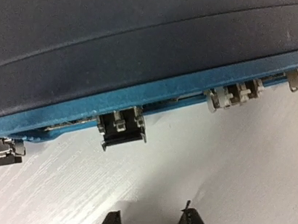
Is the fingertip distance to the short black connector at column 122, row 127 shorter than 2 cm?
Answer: no
